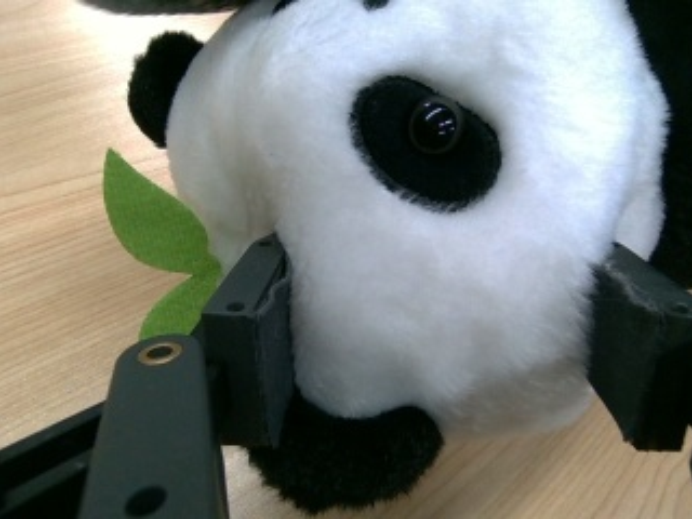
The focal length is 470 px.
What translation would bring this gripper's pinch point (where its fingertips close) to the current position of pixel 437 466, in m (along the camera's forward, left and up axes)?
(0.025, -0.008, -0.058)

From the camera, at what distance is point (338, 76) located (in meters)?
0.081

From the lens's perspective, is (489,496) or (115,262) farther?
(115,262)

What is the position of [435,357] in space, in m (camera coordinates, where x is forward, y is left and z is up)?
(0.079, -0.015, -0.017)

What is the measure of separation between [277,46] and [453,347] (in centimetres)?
6.2

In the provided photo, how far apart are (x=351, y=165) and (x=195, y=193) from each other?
44 millimetres

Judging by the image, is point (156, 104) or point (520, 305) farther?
point (156, 104)

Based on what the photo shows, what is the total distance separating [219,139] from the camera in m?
0.095

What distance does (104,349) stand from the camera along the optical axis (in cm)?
14.8

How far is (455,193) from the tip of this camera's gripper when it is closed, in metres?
0.032

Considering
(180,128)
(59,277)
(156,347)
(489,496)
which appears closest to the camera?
(156,347)

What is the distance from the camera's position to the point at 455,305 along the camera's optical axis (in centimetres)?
8.1

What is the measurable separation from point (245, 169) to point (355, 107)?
2.4 centimetres

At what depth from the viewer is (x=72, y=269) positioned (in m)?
0.163

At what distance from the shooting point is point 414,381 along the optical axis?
81mm

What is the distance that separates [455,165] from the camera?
0.265 ft

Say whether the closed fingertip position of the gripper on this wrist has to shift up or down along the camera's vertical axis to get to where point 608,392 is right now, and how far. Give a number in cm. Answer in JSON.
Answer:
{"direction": "down", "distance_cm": 2.0}

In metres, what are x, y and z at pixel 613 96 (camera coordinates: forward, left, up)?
(0.080, -0.048, 0.029)

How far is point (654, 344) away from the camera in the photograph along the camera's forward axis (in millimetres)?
61

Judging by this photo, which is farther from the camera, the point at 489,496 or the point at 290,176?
the point at 489,496

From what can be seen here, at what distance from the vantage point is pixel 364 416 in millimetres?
92

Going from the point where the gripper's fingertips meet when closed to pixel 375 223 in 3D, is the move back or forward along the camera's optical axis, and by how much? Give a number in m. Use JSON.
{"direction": "back", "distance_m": 0.027}

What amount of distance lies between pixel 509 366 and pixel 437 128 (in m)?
0.042

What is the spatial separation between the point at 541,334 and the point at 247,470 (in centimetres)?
9.3

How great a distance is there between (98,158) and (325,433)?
15.8 centimetres

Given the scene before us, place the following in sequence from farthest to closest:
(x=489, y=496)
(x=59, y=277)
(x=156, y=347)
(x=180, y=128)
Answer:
(x=59, y=277) > (x=489, y=496) > (x=180, y=128) > (x=156, y=347)

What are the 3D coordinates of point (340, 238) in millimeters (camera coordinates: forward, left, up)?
(86, 1, 4)
